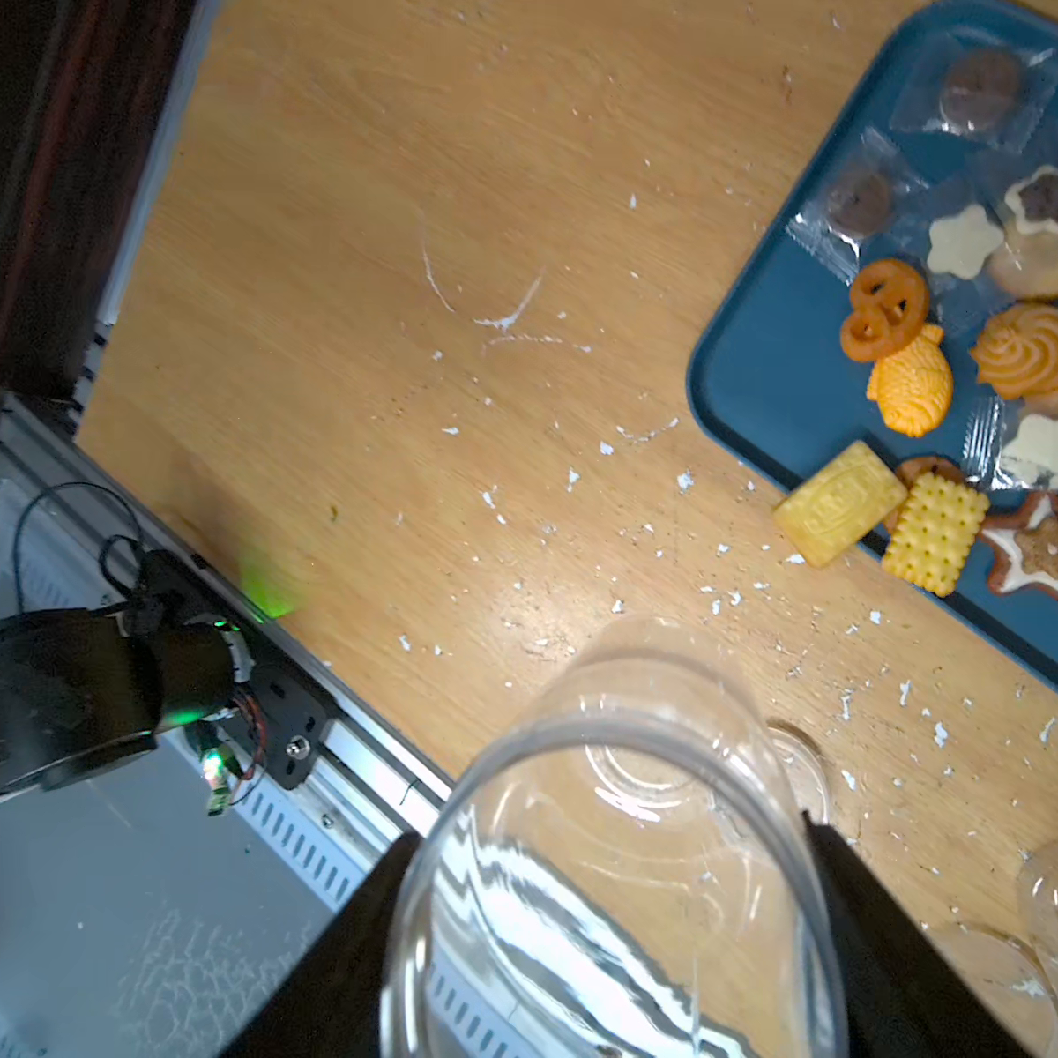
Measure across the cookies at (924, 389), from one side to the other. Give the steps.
Actual size ≈ 3.6 cm
Opposite edges: (893, 353), (946, 416)
Apparent size = sqrt((946 - 893)^2 + (416 - 353)^2) = 82 px
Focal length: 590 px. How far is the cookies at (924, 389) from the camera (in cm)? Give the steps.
Depth = focal length * actual size / apparent size = 590 * 3.6 / 82 = 25.9 cm
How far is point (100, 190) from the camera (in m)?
0.489
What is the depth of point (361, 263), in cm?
39.5
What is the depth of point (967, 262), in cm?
27.8
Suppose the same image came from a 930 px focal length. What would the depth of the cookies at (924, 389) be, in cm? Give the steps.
Depth = focal length * actual size / apparent size = 930 * 3.6 / 82 = 40.8 cm
